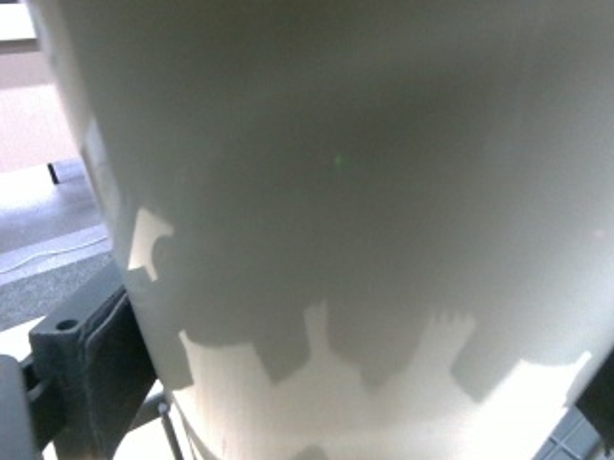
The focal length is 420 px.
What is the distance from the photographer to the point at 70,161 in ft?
7.034

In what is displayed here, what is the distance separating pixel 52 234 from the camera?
1.581 metres

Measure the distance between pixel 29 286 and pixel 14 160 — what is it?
1.318 ft

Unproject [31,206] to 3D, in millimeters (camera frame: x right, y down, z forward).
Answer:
(-1157, -101, 1755)

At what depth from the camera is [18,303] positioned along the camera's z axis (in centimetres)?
127.2

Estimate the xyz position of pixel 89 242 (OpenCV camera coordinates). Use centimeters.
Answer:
(-80.7, 4.6, 154.8)

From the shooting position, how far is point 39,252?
1.494 m

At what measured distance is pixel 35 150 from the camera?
1.317m

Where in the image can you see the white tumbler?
(367, 192)

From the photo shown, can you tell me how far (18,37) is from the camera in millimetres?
1127

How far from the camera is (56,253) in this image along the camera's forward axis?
1483mm

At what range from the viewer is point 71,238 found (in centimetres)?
156.8
